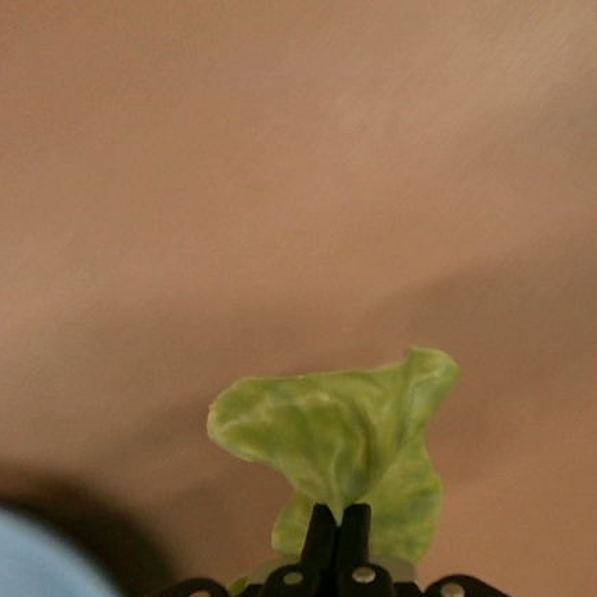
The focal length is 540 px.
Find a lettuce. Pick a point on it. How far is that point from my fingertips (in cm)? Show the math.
Where the fingertips would meet: at (341, 529), depth ~ 16.4 cm
Lettuce: at (346, 442), depth ~ 15.6 cm
Forward = object depth - fingertip depth = 15.6 - 16.4 = -0.8 cm
Right of the fingertips ~ 0.2 cm
Down from the fingertips ~ -2.8 cm
Straight-line distance = sqrt(forward**2 + right**2 + down**2) = sqrt((-0.8)**2 + 0.2**2 + (-2.8)**2) = 2.9 cm
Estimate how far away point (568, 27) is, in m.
0.235
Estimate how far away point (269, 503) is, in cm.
26.5
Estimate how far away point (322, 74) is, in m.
0.227
